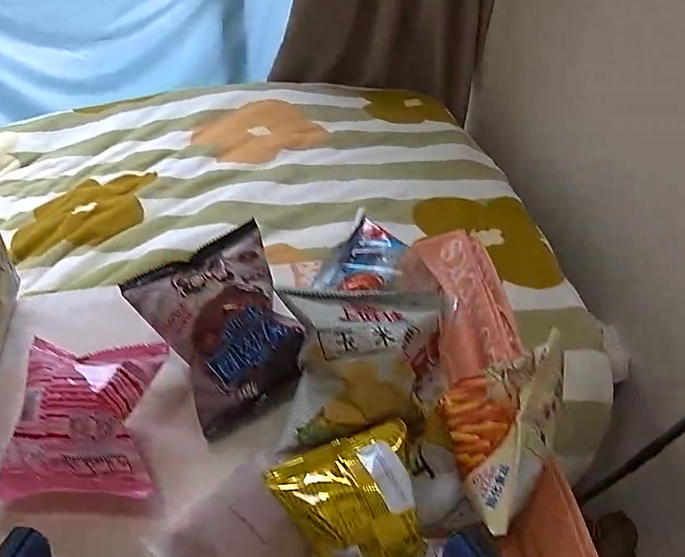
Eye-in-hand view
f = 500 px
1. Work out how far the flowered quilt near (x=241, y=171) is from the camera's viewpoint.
About 93.5 centimetres
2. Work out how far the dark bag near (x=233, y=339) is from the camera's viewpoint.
About 32.3 centimetres
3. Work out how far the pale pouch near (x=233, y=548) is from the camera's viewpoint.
About 23.3 centimetres
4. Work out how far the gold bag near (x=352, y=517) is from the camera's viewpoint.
About 22.8 centimetres
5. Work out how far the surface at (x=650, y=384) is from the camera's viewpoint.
About 74.6 centimetres
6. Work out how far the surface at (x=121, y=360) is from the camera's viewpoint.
About 29.4 centimetres
